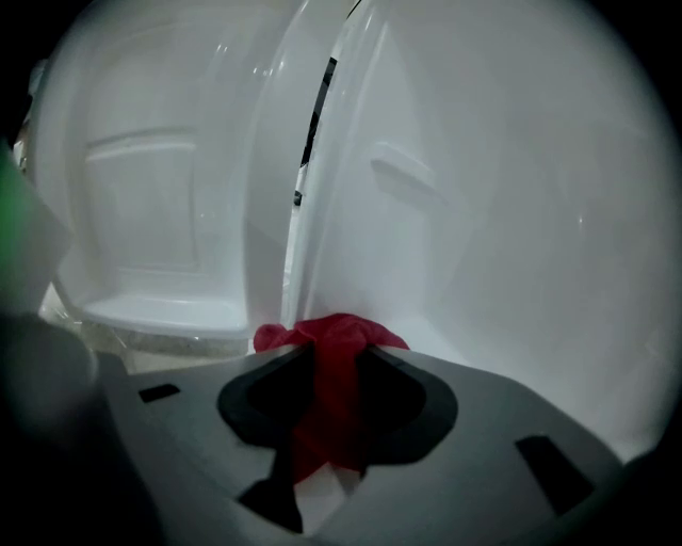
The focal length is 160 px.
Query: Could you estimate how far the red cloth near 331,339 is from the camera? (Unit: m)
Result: 0.094 meters.
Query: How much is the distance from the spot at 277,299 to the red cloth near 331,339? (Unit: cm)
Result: About 6.1 centimeters, straight-line.
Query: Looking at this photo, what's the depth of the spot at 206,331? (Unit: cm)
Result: That's 11.5 centimeters.
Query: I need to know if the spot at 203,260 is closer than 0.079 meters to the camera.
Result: nope
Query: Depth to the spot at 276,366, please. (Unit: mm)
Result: Roughly 64 millimeters.
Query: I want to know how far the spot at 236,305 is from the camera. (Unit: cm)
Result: Roughly 13.6 centimeters.
